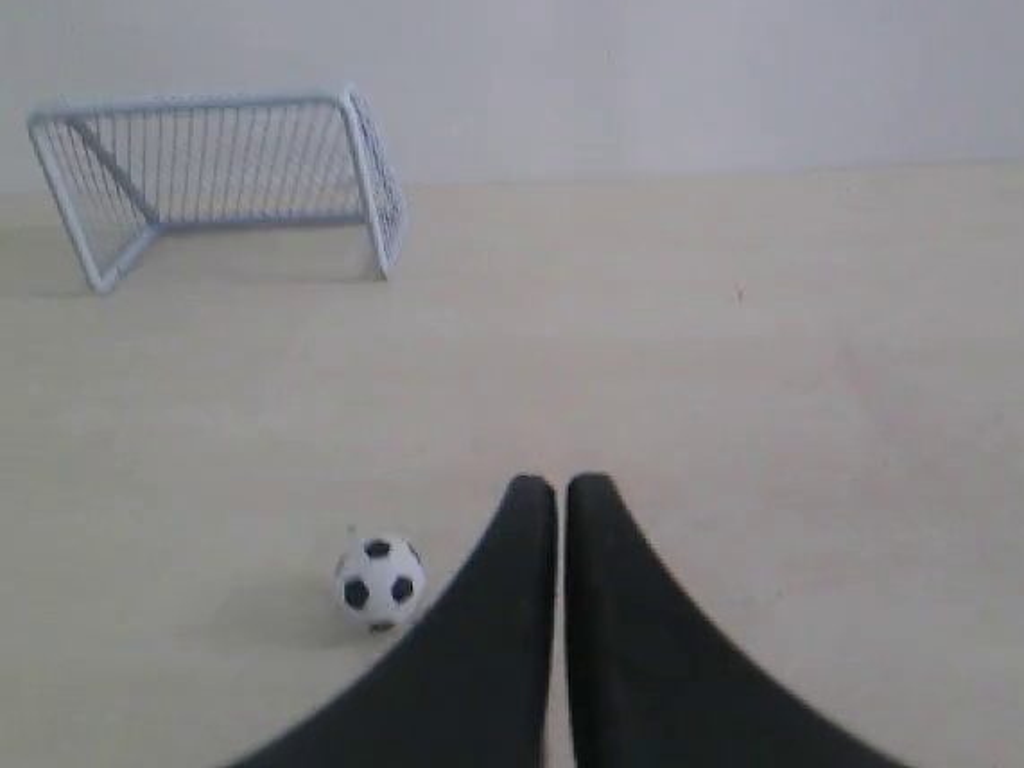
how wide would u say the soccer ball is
34 millimetres
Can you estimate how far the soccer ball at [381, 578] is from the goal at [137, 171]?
469 millimetres
